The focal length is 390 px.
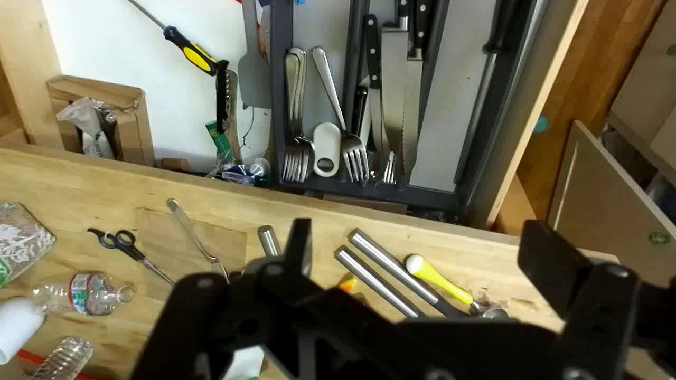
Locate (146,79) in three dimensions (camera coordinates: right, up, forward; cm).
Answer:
(-33.6, 19.3, 66.9)

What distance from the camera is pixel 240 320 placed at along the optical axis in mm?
112

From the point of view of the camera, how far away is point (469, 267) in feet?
1.744

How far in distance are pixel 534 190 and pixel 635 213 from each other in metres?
0.485

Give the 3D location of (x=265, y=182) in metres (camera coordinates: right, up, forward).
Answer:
(-0.138, 0.016, 0.714)

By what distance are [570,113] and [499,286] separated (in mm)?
954

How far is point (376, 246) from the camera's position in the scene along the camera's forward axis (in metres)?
0.524

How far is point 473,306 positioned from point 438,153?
0.252 m

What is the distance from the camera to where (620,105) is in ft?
3.826

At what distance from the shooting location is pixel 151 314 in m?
0.672

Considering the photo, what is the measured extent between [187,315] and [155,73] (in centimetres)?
67.2

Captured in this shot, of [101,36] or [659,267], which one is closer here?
[101,36]

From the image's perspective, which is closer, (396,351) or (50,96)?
(396,351)

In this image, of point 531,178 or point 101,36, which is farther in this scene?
point 531,178

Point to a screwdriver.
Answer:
(190,48)

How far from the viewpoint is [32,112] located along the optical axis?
2.089ft

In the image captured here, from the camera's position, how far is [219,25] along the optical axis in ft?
1.967

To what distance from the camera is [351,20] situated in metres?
0.554
